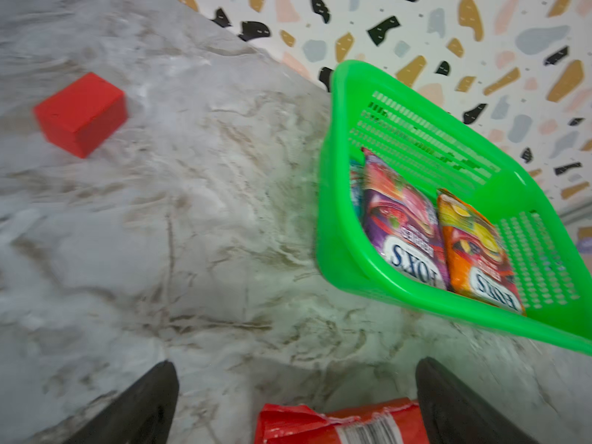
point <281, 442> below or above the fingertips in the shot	below
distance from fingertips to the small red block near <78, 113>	0.22 meters
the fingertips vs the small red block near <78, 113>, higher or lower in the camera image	lower
